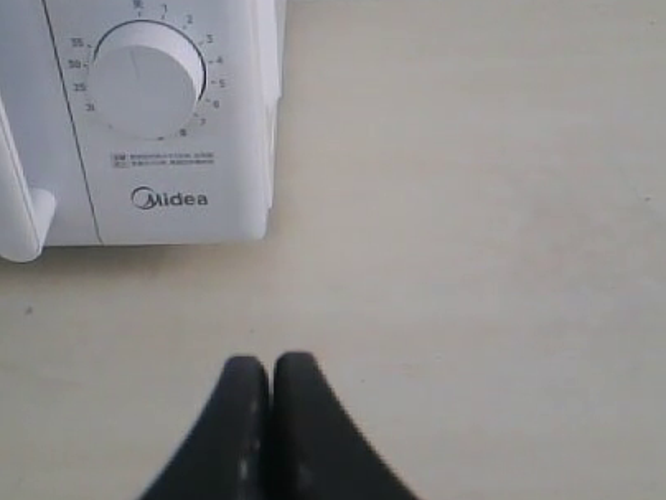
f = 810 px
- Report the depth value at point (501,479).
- 0.310 m
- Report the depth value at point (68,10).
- 0.309 m
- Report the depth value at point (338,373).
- 0.348 m
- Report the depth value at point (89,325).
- 0.372 m
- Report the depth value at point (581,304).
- 0.381 m
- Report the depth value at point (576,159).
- 0.474 m
